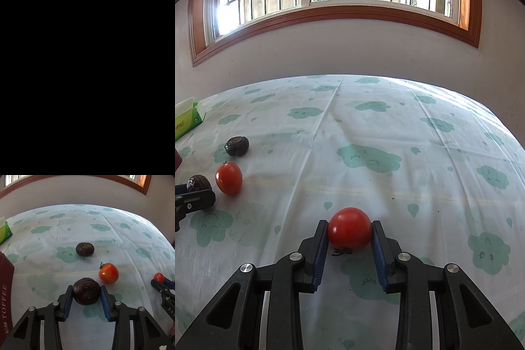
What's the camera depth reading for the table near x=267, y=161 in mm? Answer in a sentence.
From where the picture was taken, the table near x=267, y=161 is about 181 mm away.

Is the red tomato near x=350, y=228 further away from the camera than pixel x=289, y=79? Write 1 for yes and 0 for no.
0

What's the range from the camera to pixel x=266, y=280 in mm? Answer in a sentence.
The estimated depth of pixel x=266, y=280 from the camera is 61 mm.

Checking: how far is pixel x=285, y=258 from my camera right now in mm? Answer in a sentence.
Looking through the camera, pixel x=285, y=258 is about 74 mm away.

